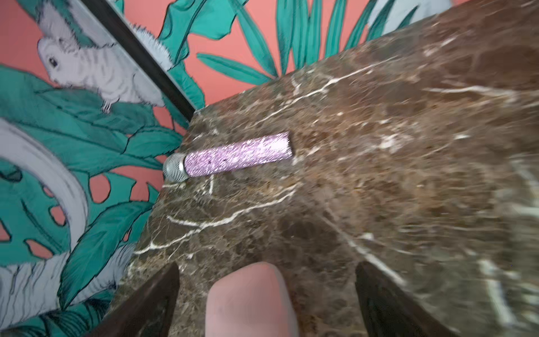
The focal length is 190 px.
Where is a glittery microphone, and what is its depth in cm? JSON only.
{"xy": [237, 154], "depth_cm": 28.6}
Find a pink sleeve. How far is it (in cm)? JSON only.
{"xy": [250, 300], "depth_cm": 15.5}
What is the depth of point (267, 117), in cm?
37.0
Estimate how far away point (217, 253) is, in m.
0.243
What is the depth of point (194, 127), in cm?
47.4
